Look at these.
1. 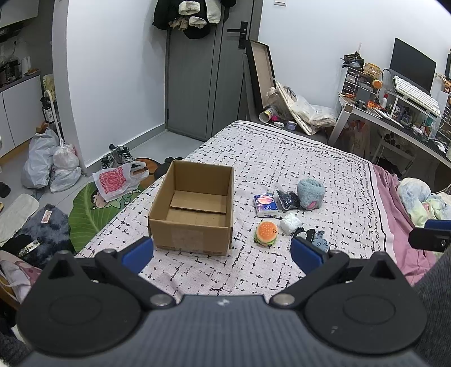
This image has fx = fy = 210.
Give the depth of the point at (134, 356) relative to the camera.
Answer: That's 1.4 in.
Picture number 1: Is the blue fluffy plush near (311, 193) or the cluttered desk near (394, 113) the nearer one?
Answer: the blue fluffy plush
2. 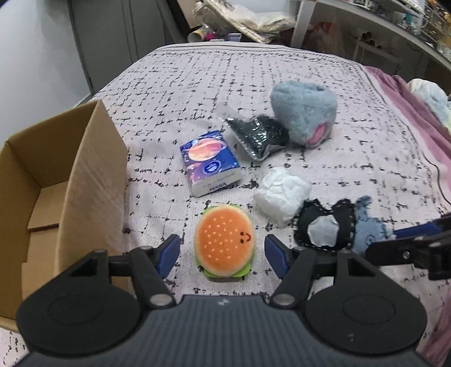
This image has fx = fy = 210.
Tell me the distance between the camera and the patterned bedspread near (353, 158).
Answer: Around 8.0 in.
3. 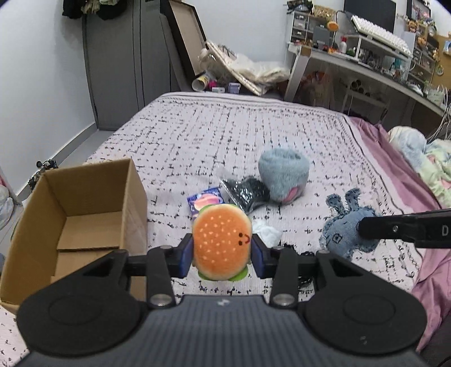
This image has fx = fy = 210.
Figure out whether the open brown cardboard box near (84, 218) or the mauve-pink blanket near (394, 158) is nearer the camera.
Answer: the open brown cardboard box
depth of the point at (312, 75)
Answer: It's about 35.9 in away.
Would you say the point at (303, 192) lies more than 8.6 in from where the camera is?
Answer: yes
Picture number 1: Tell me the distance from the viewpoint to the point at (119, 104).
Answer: Depth: 52.0 in.
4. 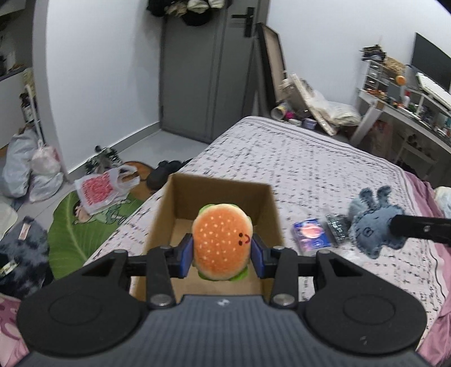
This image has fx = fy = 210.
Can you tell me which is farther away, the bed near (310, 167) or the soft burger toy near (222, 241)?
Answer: The more distant is the bed.
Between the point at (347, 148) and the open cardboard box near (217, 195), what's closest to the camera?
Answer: The open cardboard box near (217, 195) is closest.
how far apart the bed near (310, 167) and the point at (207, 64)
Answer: Just about 43.9 in.
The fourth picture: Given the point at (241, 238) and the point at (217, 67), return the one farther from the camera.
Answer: Farther: the point at (217, 67)
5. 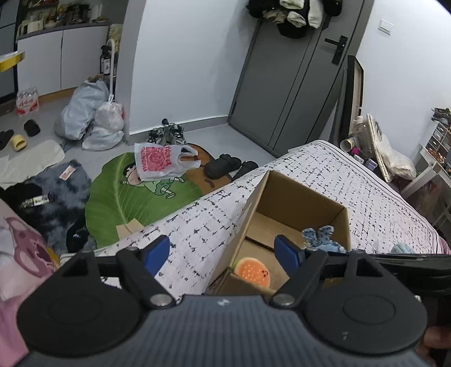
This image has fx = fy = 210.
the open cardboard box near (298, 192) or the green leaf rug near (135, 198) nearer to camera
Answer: The open cardboard box, I think.
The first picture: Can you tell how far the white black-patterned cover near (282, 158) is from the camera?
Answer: I'd say 30.2 in.
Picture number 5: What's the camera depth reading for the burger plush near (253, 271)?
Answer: Around 10.1 in.
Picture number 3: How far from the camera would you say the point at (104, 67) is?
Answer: Depth: 45.3 in.
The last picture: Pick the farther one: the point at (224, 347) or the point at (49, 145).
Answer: The point at (49, 145) is further.
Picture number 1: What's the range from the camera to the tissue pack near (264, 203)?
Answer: The tissue pack near (264, 203) sits about 21.0 in away.
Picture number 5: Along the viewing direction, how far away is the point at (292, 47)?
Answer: Close to 45.9 in.
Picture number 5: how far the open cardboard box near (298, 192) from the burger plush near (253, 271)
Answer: Around 6.1 in, point to point.
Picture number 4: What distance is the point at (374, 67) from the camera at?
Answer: The depth is 28.7 in.
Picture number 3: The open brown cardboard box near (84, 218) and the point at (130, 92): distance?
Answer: Around 50.9 in, point to point.
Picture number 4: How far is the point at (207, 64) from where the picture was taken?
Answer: The point at (207, 64) sits about 49.8 in away.
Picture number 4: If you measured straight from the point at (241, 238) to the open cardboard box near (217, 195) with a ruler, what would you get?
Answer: Around 7.3 in, point to point.
